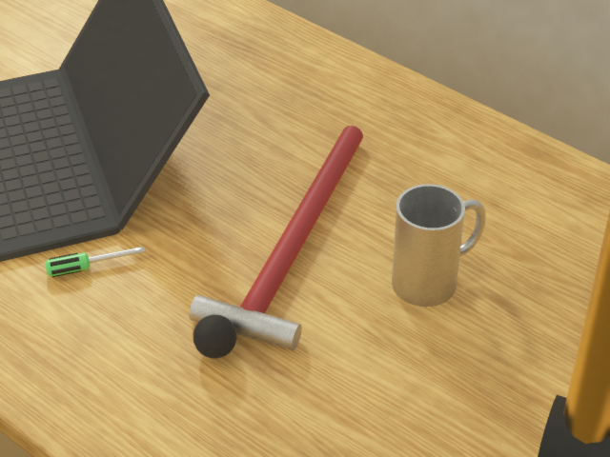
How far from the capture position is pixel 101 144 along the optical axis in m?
1.47

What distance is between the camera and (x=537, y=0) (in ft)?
5.73

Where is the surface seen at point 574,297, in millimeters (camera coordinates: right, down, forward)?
(276, 71, 1339)

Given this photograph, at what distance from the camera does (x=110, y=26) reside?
1.52 metres

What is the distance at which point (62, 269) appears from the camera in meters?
1.35

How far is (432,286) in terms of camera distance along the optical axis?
131.0 cm

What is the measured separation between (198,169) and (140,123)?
106 millimetres

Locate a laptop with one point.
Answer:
(93, 129)

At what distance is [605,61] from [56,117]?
0.72m

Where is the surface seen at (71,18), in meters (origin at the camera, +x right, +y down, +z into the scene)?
(-0.304, -0.275, 1.709)

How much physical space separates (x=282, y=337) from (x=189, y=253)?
6.77 inches

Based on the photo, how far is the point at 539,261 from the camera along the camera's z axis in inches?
54.25

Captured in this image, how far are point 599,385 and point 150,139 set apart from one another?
2.094 feet

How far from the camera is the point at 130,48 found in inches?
57.86

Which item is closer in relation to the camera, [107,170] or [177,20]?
[107,170]

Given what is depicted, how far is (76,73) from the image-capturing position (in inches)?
61.60

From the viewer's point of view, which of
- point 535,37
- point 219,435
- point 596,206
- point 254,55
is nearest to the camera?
point 219,435

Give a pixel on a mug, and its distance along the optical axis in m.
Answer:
(429, 248), 1.274 m

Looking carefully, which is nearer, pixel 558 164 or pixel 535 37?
pixel 558 164
